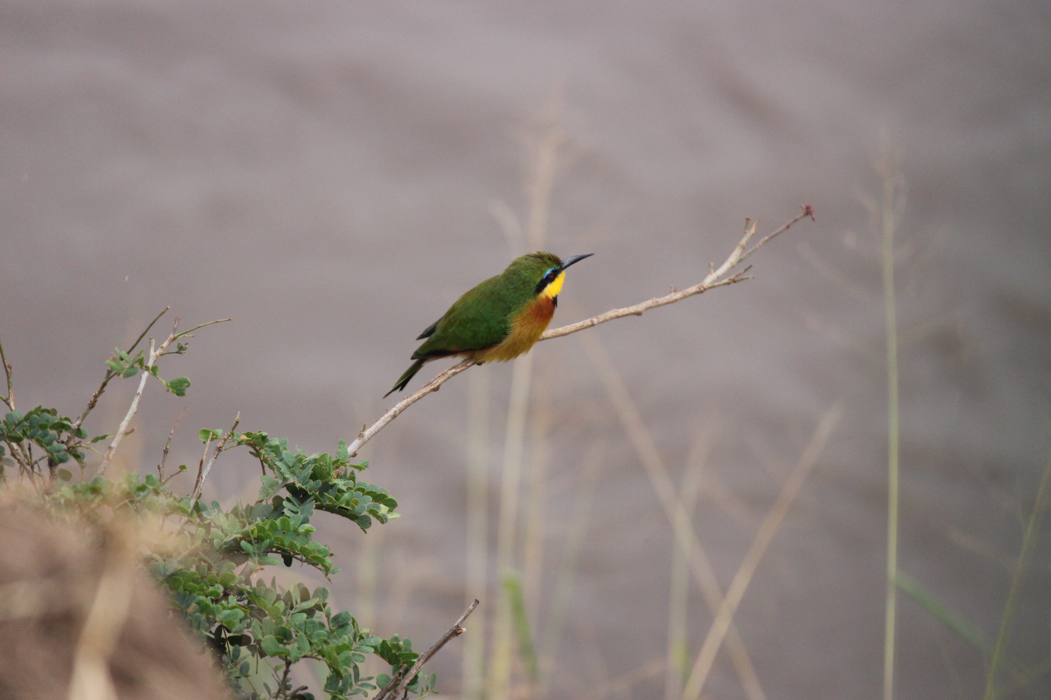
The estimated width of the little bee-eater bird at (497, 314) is 4.9 cm.
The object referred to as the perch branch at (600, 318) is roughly 24.8 cm long.
